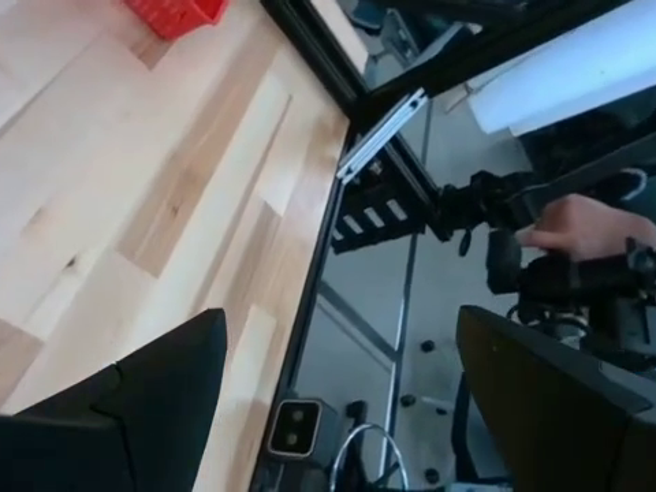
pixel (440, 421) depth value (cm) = 241.7
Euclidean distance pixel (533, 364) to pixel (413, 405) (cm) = 233.5
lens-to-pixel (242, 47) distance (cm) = 47.3
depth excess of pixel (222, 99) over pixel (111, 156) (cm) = 11.3
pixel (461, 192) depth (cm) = 75.7
